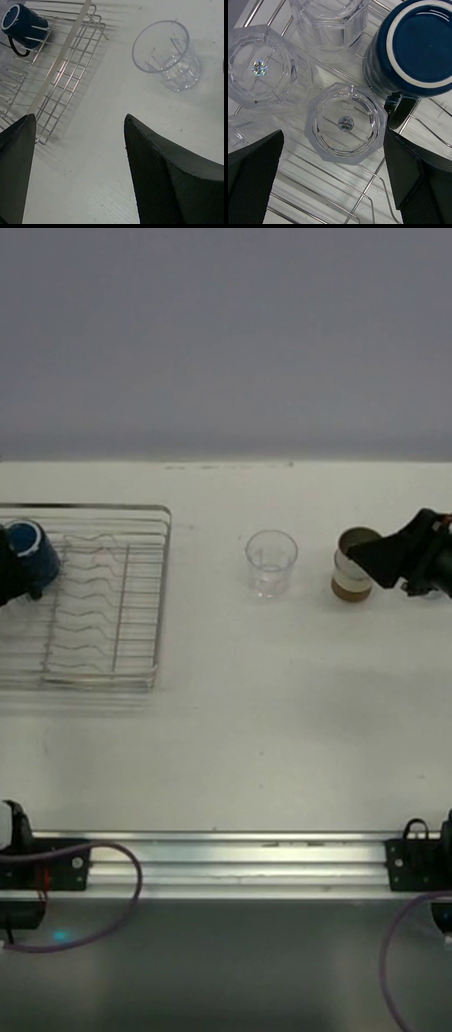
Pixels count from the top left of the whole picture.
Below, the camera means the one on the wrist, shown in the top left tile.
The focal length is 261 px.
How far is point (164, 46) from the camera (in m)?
0.403
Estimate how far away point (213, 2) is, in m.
0.428
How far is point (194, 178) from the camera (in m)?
0.065
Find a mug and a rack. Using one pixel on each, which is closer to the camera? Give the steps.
Mug: pixel (23, 24), depth ~ 60.7 cm
Rack: pixel (56, 63), depth ~ 45.8 cm
Depths: 45.8 < 60.7
Closer to the camera: rack
